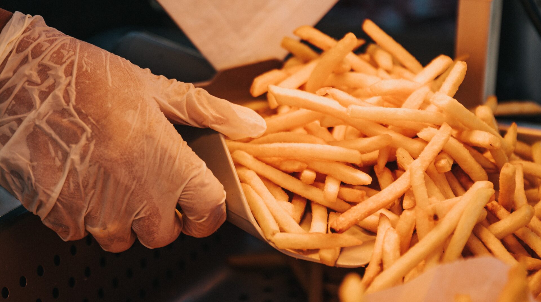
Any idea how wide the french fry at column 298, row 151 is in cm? 1 centimeter
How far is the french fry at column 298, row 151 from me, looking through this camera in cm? 29 centimeters
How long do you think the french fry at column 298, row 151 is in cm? 8 centimeters
